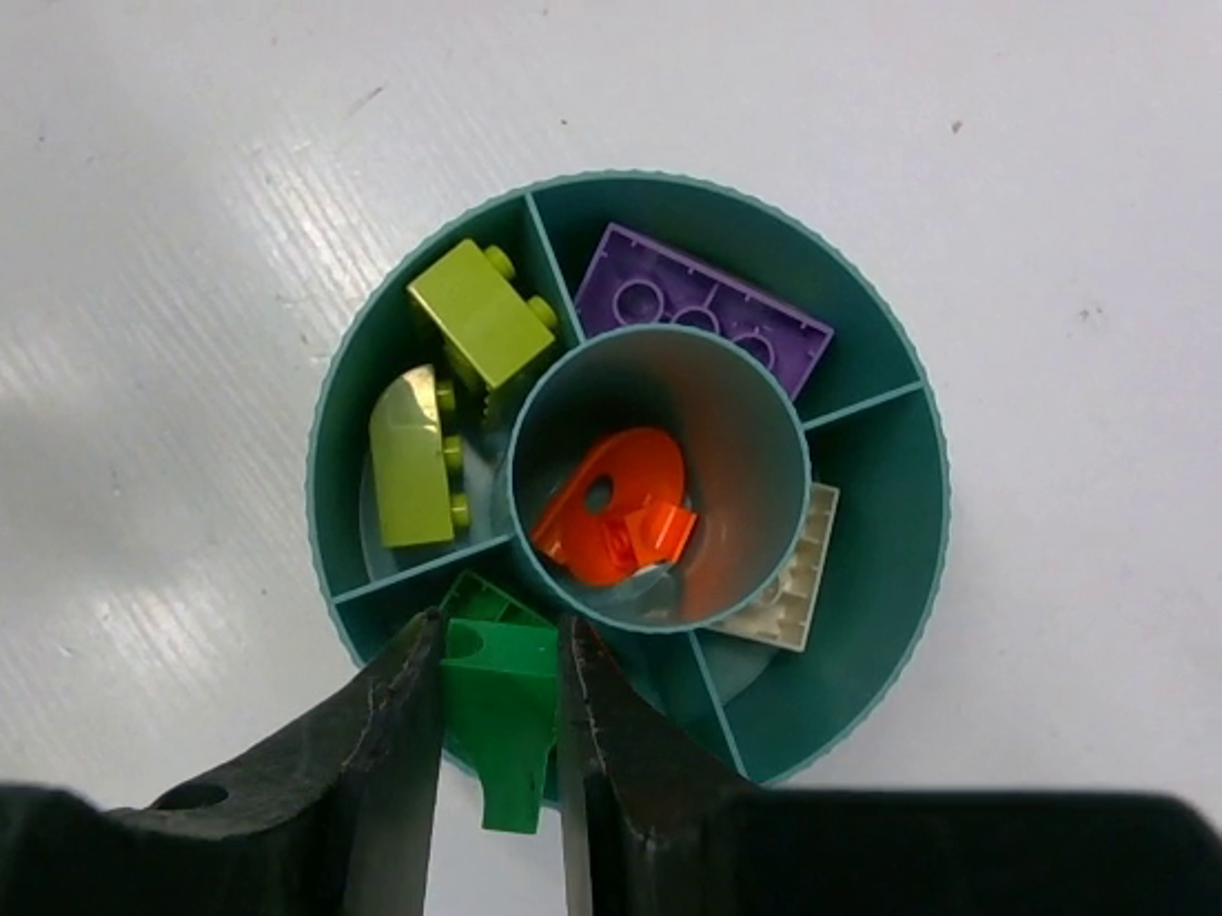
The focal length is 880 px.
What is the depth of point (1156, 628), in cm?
30.4
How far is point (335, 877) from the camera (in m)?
0.072
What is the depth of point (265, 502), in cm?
28.5
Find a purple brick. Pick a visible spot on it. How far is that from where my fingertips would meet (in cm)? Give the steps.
Where the fingertips would meet: pixel (499, 636), depth ≈ 14.9 cm
Purple brick: pixel (642, 282), depth ≈ 22.3 cm
Ahead = object depth - fingertip depth = 22.3 - 14.9 = 7.4 cm
Right of the fingertips ≈ 3.4 cm
Down from the fingertips ≈ -8.1 cm
Straight-line distance = sqrt(ahead^2 + right^2 + down^2) = sqrt(7.4^2 + 3.4^2 + (-8.1)^2) = 11.5 cm
